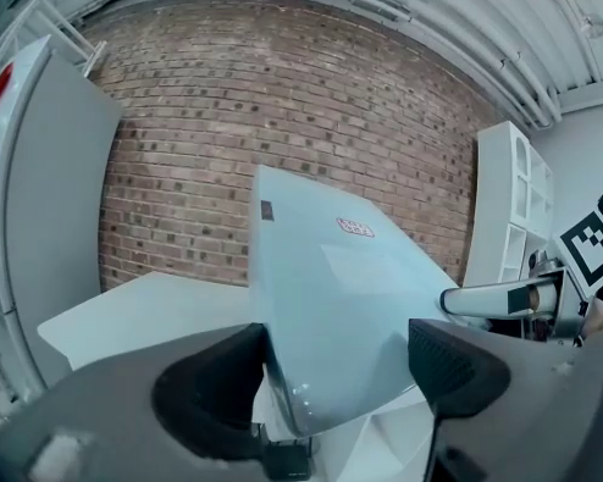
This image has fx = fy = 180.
**Looking at this photo, what's the depth of the board near (319, 294)? Report lengths in cm. Format: JSON**
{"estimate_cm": 10.2}

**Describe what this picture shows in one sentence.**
A gripper's two dark-tipped jaws are in front of a glossy pale object with a small red marking, in a room with a brick wall, white furniture and another robotic-looking device on the right.

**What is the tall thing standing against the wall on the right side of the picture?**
It is a white shelving unit with open compartments.

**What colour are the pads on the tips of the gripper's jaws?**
Black

**So how far is the board near (319, 294) from the point at (308, 192)? Report lengths in cm. Format: JSON**
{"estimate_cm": 11.0}

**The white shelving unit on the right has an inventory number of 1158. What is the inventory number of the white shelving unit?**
The white shelving unit's inventory number is 1158.

